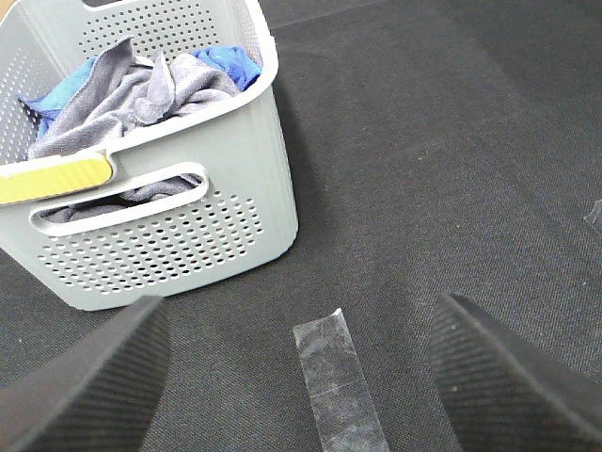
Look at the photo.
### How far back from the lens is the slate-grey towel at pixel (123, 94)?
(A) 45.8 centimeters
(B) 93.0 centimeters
A

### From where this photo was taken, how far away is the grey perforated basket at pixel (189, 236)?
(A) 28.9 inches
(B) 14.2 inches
B

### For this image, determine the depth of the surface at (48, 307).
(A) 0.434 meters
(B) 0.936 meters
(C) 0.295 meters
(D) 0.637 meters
A

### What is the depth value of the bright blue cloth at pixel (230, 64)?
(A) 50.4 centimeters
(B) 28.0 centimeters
A

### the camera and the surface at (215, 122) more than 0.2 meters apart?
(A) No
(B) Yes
B

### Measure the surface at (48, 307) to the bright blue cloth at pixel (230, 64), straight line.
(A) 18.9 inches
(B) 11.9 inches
B

